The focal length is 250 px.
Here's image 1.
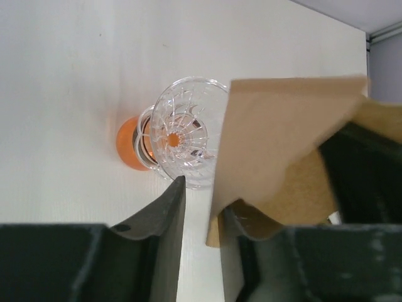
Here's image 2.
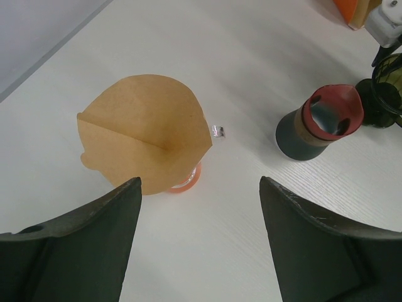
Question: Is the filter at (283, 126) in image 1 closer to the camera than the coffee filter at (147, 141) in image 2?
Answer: yes

